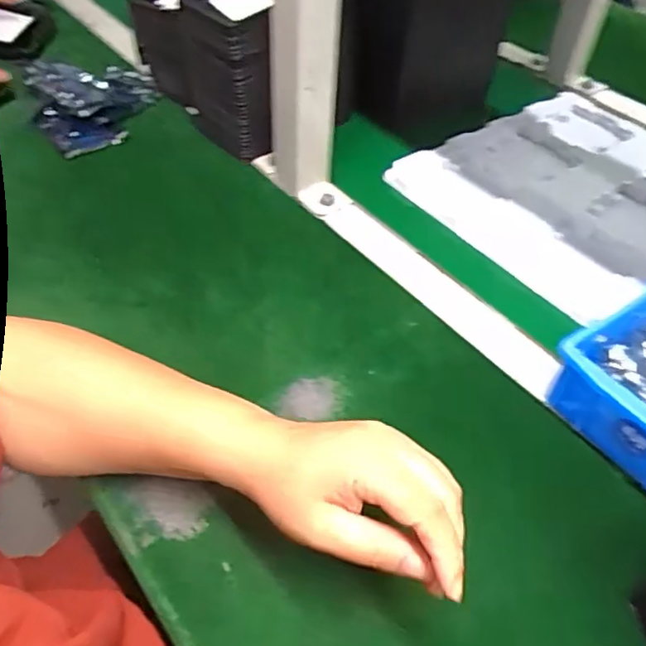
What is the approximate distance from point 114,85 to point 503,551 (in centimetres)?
66.7

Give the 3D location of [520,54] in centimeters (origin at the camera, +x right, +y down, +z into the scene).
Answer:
(28.4, -38.7, 84.7)

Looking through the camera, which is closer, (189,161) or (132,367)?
(132,367)

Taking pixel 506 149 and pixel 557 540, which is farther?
pixel 506 149

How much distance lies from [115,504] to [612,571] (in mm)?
313

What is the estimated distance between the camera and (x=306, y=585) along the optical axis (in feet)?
1.136

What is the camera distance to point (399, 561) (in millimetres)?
271

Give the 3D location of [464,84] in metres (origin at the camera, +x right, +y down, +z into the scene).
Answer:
(0.202, -0.341, 0.841)

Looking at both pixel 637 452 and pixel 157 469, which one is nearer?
pixel 157 469

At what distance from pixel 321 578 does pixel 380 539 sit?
99mm

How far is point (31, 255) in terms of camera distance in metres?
0.528

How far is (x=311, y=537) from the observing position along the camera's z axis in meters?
0.273

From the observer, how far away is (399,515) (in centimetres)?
25.9

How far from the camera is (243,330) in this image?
0.476 m

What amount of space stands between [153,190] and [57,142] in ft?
0.402

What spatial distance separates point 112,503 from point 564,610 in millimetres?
284

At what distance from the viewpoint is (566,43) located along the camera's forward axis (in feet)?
2.598

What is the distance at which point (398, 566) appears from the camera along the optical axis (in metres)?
0.271

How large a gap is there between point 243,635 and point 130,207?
1.413 feet

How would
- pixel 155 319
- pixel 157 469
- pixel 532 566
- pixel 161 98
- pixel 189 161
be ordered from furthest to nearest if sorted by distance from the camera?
pixel 161 98 → pixel 189 161 → pixel 155 319 → pixel 532 566 → pixel 157 469

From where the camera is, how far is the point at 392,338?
480 mm

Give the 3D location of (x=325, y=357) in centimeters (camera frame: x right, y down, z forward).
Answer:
(0.2, 2.7, 46.1)

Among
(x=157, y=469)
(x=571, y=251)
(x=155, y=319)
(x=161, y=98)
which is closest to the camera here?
(x=157, y=469)
